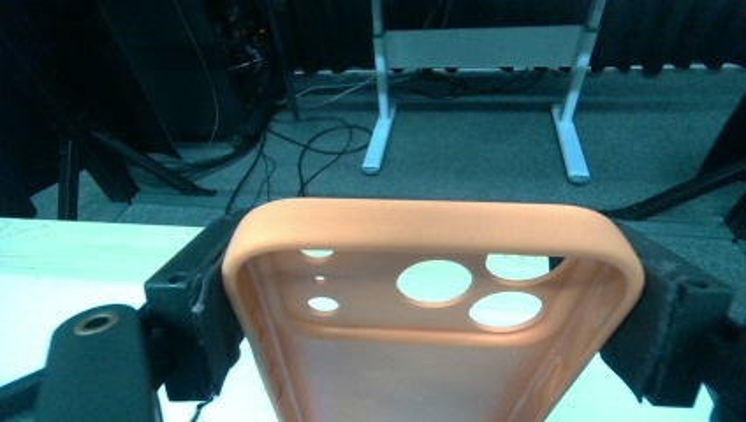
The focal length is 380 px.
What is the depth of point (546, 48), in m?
1.423
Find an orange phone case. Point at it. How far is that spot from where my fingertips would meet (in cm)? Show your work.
Where the fingertips would meet: pixel (402, 232), depth: about 11.2 cm
Orange phone case: pixel (387, 356), depth: about 9.3 cm
Forward = object depth - fingertip depth = 9.3 - 11.2 = -1.9 cm
Right of the fingertips: about -0.5 cm
Down from the fingertips: about 2.9 cm
Straight-line distance = sqrt(forward^2 + right^2 + down^2) = sqrt((-1.9)^2 + (-0.5)^2 + 2.9^2) = 3.5 cm
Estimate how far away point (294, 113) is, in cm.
162.2
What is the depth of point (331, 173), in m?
1.500
